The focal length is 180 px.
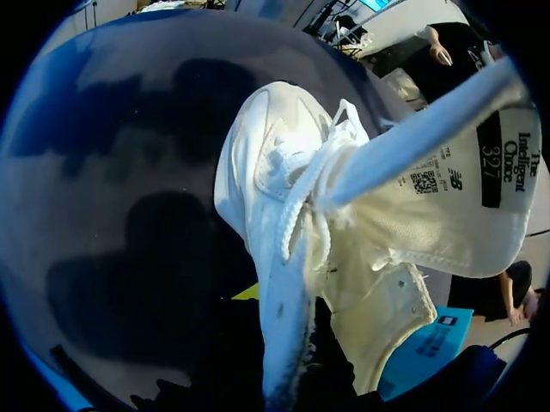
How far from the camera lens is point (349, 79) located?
0.25 metres

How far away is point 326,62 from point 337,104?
11.8 centimetres

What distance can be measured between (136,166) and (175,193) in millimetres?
45

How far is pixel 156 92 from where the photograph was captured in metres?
0.12

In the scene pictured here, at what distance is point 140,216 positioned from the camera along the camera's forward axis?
11.3cm

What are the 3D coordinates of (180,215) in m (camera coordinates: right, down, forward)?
(-0.070, 0.003, 0.126)

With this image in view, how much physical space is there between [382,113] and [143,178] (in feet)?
1.31

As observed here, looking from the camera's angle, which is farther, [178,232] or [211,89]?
[211,89]

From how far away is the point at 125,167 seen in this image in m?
0.11

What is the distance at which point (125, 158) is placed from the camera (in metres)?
0.11

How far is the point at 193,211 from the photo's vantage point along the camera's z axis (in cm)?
13.0

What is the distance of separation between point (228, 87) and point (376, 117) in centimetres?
26.3

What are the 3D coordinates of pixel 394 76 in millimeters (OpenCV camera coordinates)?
(732, -805, 677)

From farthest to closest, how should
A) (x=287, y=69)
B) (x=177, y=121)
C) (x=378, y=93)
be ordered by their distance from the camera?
(x=378, y=93) > (x=287, y=69) > (x=177, y=121)

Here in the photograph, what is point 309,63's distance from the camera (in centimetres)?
21.7

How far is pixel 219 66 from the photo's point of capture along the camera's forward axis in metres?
0.16
